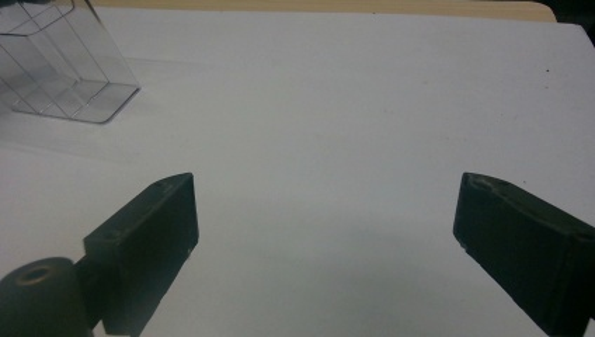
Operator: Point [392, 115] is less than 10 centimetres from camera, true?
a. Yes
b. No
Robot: b
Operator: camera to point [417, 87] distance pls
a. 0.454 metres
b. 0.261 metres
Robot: b
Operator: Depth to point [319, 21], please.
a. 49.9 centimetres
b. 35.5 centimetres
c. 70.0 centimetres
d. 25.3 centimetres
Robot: b
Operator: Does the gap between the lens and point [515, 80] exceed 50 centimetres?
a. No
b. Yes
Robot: a
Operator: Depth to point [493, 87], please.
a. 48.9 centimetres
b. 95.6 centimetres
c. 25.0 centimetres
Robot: c
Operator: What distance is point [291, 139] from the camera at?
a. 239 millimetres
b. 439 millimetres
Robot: a
